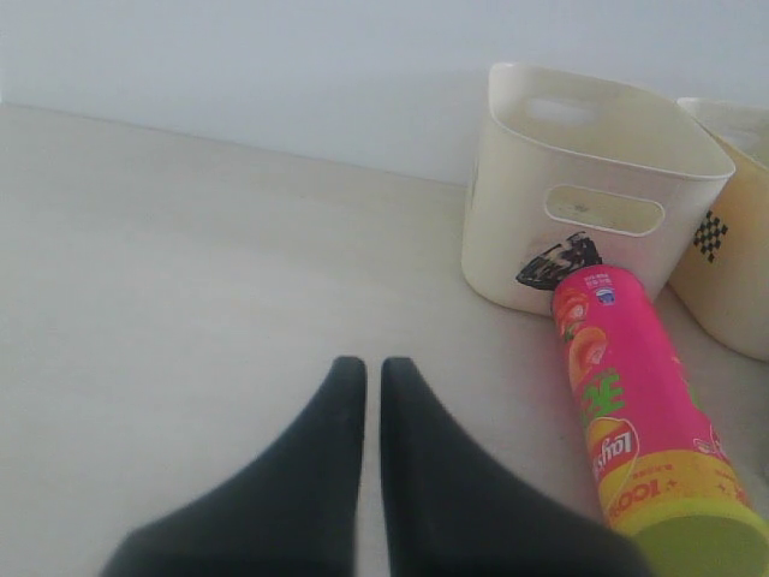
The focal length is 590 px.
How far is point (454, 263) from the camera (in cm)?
52.7
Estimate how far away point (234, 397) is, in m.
0.35
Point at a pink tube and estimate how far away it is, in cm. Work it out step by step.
Pixel: (631, 403)
Endpoints: (592, 465), (698, 410)
Span in pixels = √((698 − 592)² + (465 − 410)²) = 119 px
Physical span ≈ 6.2 cm
Depth = focal length × physical span / span in pixels = 590 × 6.2 / 119 = 30.7 cm
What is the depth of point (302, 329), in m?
0.42
